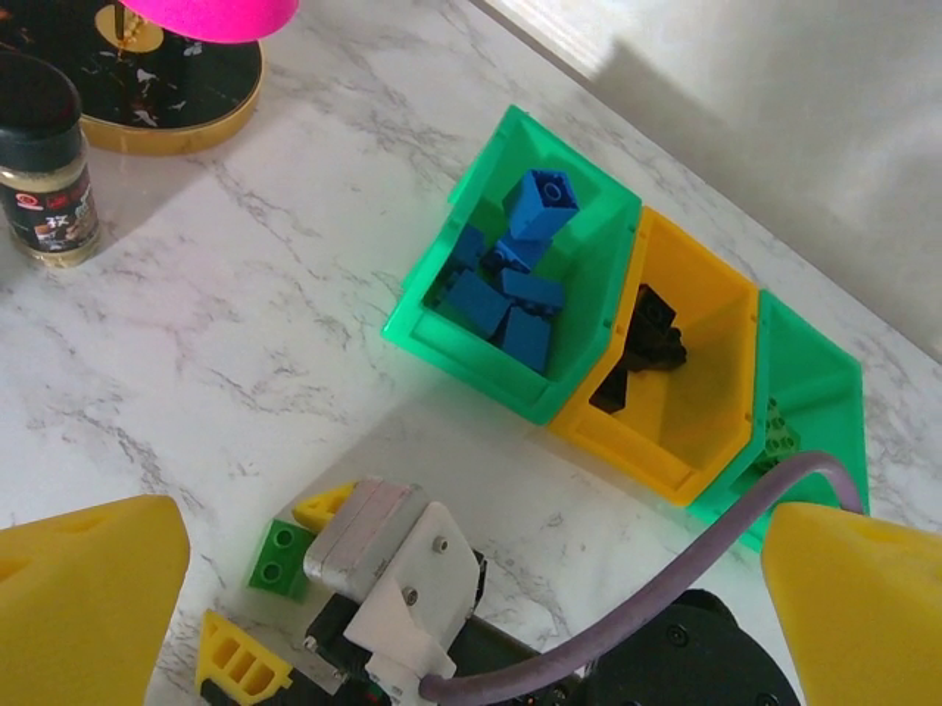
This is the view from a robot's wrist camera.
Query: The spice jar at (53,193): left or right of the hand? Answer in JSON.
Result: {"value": "left"}
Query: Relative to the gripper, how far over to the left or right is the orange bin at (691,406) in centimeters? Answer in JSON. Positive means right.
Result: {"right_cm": 16.1}
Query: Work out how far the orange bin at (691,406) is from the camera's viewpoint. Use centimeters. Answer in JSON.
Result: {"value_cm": 43.4}
